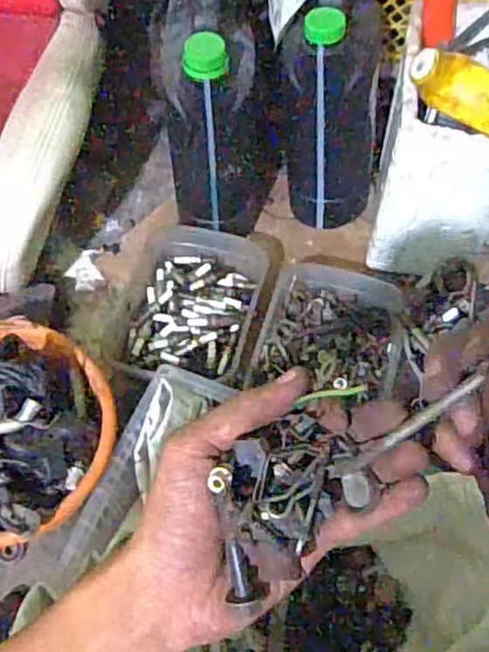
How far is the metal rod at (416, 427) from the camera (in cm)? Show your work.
Edges: (336, 476), (485, 377)
Real span ≈ 6.8 cm
Apparent span = √((485 − 336)² + (476 − 377)²) = 179 px
Focal length ≈ 660 px
Distance = focal length × real span ÷ apparent span = 660 × 6.8 ÷ 179 = 25.1 cm
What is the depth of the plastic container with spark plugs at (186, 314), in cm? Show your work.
Edges: (200, 228), (152, 372)
Real span ≈ 20.7 cm
Apparent span = √((200 − 152)² + (372 − 228)²) = 152 px
Distance = focal length × real span ÷ apparent span = 660 × 20.7 ÷ 152 = 89.9 cm
